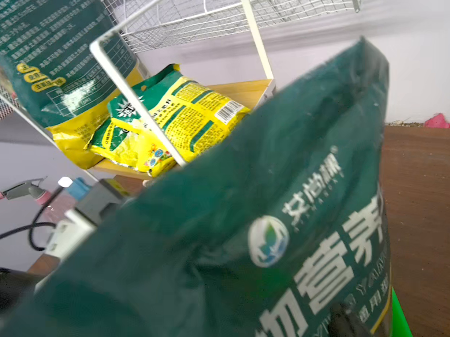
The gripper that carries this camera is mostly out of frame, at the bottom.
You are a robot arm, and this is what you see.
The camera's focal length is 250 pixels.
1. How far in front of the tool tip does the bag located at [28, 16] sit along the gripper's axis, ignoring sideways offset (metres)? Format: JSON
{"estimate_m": 0.255}
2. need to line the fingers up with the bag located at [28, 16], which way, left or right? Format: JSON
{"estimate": "left"}
